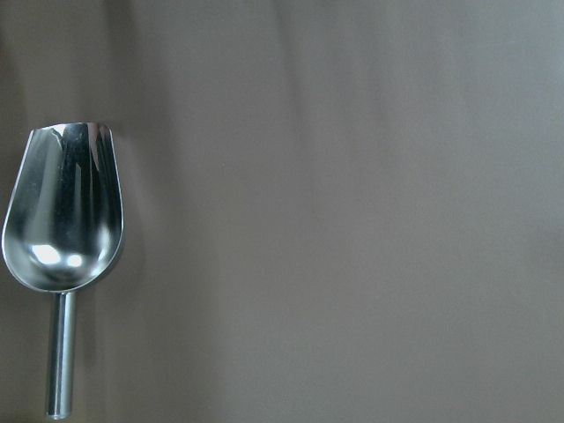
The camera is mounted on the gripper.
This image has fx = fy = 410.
Query: How far from the camera would you say the point at column 64, row 55 is?
Result: 36.6 cm
Query: What distance separates the point at column 205, row 403 from the camera?
Result: 36.2 cm
Query: I want to know how far the point at column 177, row 179 is from the camera.
Result: 36.5 cm
